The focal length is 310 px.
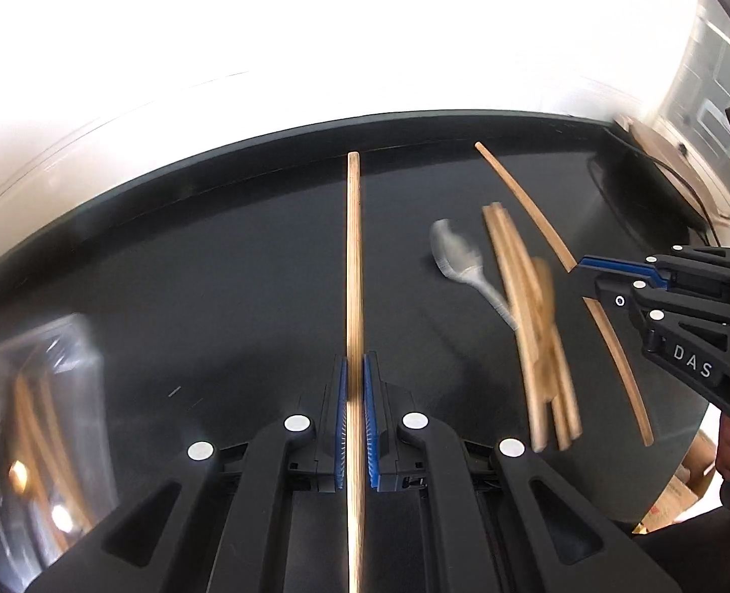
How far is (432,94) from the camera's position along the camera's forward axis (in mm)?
289

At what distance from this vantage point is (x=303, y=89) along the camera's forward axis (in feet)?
0.779

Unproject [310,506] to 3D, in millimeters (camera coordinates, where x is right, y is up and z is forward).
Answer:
(-28, -113, 136)

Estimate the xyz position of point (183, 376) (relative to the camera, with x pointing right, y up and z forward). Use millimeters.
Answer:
(-112, -50, 163)

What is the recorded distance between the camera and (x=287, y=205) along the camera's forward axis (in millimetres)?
241

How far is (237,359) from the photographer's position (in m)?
0.173

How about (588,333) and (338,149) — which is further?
(338,149)

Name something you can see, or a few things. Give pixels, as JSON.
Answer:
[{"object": "clear container", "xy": [43, 412]}, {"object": "metal spoon", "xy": [455, 255]}]

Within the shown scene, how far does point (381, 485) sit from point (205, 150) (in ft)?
0.974

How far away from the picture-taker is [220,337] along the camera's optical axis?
179 mm

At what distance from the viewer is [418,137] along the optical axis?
310mm

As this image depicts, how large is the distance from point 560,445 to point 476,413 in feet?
0.227

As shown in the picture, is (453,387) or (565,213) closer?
(453,387)

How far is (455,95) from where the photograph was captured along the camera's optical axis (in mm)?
299

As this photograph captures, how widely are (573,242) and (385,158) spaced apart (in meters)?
0.206

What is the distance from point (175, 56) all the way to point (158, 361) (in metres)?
0.246

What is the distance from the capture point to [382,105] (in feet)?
0.923

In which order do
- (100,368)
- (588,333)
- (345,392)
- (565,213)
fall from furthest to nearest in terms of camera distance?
1. (565,213)
2. (588,333)
3. (100,368)
4. (345,392)
